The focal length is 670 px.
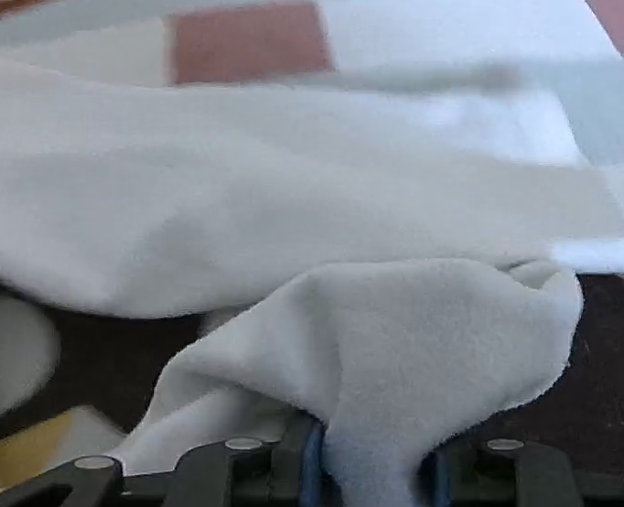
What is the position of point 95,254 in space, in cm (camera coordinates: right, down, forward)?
(-6.2, 0.0, 19.0)

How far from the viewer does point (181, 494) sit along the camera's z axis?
84 millimetres

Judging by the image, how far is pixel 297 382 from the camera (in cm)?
12.1

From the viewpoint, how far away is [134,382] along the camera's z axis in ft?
0.644

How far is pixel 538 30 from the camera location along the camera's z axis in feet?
0.977

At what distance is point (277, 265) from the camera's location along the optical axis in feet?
0.604

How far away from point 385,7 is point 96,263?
188 mm

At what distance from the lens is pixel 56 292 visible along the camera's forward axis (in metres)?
0.189

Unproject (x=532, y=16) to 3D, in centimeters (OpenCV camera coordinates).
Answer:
(10.4, -11.5, 30.4)

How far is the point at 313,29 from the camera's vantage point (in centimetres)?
29.5

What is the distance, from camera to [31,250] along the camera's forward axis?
0.628 feet

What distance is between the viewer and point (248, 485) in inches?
3.72

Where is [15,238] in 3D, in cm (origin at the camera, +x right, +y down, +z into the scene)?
(-8.9, -0.5, 19.2)

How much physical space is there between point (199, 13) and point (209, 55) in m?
0.032

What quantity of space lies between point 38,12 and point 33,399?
0.203m

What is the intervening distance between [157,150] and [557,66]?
0.185 m
